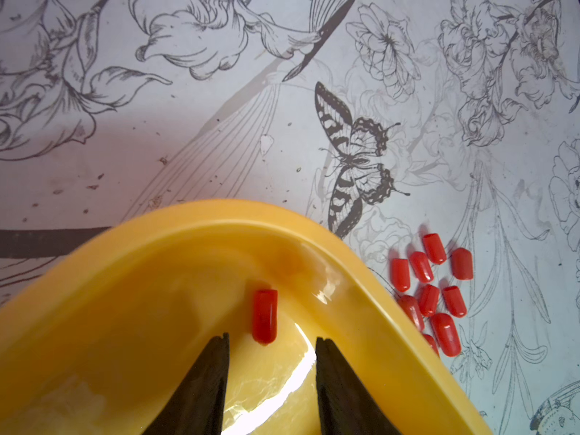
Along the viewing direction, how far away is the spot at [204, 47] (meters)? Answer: About 0.117 meters from the camera.
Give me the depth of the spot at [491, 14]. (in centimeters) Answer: About 21.6 centimeters.
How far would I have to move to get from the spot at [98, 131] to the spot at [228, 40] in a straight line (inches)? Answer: Somewhere around 3.0 inches.
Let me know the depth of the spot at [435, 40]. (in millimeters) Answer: About 185 millimeters.
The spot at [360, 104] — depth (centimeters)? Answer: 15.3 centimeters or so.
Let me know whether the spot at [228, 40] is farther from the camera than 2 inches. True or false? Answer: True
